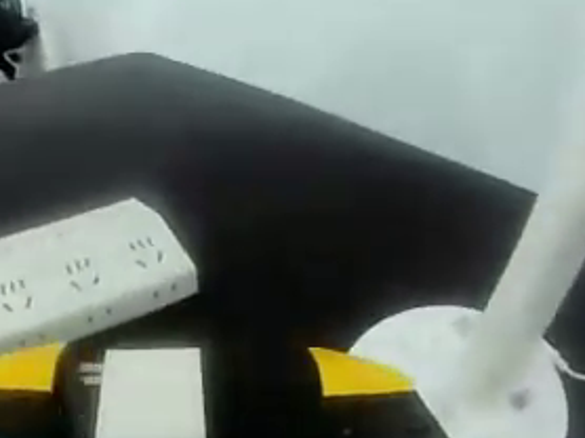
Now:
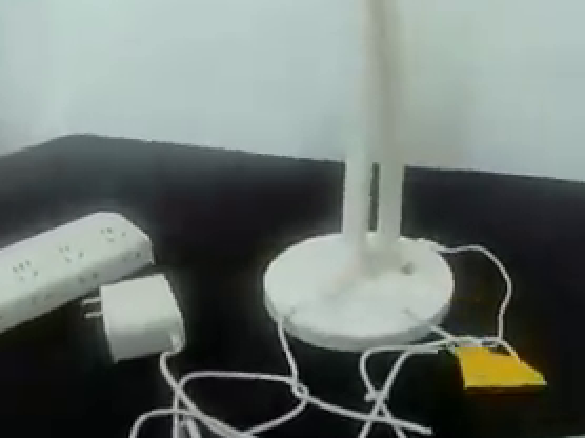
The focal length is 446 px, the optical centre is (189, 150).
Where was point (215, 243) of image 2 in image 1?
[282, 277]
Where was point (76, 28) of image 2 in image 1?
out of view
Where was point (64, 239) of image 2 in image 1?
[78, 247]
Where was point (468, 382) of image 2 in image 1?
on the gripper
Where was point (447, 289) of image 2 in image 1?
out of view
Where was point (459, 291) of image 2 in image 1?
out of view
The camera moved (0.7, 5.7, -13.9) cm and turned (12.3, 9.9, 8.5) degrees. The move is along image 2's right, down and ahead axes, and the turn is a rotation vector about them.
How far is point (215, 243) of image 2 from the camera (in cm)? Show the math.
In image 1: (282, 277)
Lens distortion: too large to triangulate
Depth by eye ≈ 42.7 cm
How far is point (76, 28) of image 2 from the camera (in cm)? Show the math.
In image 1: out of view, so can't triangulate
Depth by eye ≈ 94.0 cm
